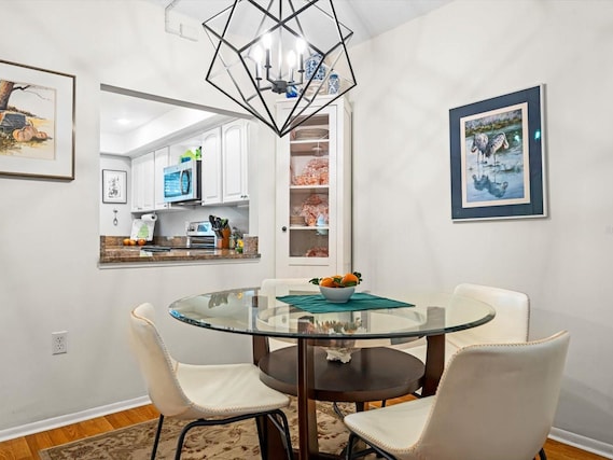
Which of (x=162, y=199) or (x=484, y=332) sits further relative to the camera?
(x=162, y=199)

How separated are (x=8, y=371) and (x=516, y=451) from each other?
2.37 meters

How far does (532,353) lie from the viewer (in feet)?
3.65

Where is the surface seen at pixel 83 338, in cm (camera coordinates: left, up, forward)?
(128, -62, 253)

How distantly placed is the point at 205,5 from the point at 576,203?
8.10 ft

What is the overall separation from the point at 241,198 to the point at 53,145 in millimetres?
1785

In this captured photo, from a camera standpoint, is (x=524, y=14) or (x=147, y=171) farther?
(x=147, y=171)

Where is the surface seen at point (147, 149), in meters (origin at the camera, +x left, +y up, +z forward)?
(2.05, 1.04, 5.68)

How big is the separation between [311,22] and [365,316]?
2362 mm

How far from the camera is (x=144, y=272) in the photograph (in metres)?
2.79

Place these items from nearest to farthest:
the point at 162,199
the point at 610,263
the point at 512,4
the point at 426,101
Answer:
the point at 610,263 → the point at 512,4 → the point at 426,101 → the point at 162,199

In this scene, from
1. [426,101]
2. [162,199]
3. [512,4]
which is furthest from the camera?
[162,199]

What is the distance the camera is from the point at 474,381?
3.59ft

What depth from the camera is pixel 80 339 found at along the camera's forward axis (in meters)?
2.51

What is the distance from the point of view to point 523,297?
2019mm

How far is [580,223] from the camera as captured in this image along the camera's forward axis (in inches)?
88.3

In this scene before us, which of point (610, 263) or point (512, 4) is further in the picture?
point (512, 4)

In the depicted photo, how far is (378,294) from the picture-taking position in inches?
83.2

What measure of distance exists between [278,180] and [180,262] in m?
0.96

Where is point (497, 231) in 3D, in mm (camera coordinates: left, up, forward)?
(-1112, -6, 2604)

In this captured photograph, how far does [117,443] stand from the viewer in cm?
221

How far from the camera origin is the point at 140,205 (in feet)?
19.6

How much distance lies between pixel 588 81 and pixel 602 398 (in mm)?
1550
